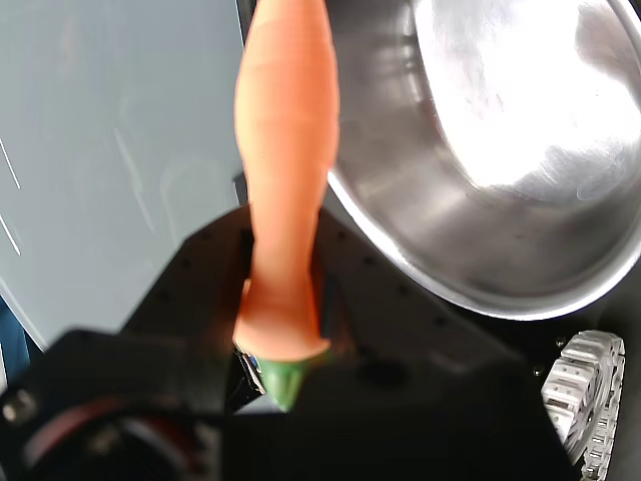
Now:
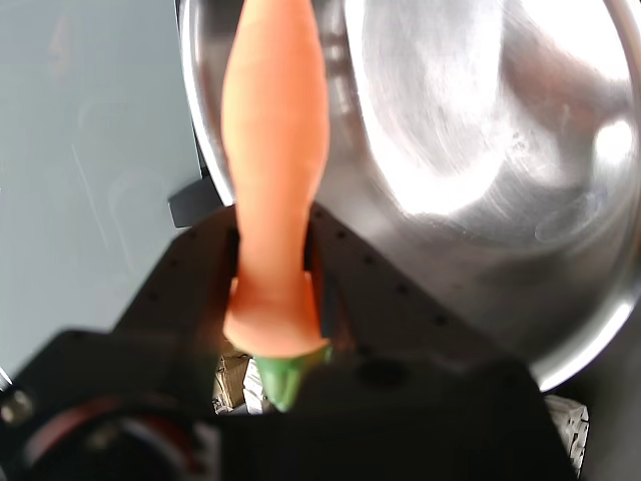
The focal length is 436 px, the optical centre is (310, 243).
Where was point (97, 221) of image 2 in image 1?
[167, 206]
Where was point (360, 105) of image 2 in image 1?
[431, 95]
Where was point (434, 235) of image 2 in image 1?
[496, 199]
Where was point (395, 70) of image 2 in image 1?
[459, 64]
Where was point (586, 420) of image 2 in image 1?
[623, 354]
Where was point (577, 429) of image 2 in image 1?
[616, 361]
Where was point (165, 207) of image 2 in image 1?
[230, 188]
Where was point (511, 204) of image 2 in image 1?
[557, 171]
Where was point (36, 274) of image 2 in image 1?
[106, 259]
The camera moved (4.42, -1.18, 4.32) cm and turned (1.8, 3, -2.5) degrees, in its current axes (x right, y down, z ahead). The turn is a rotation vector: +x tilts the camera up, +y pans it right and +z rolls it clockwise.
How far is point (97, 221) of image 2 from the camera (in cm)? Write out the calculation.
Match in image 1: (167, 206)
Lens distortion: too large to triangulate
Depth by eye ≈ 42.4 cm
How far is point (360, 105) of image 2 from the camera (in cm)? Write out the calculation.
Match in image 1: (431, 95)
Lens distortion: too large to triangulate
Depth by eye ≈ 24.2 cm
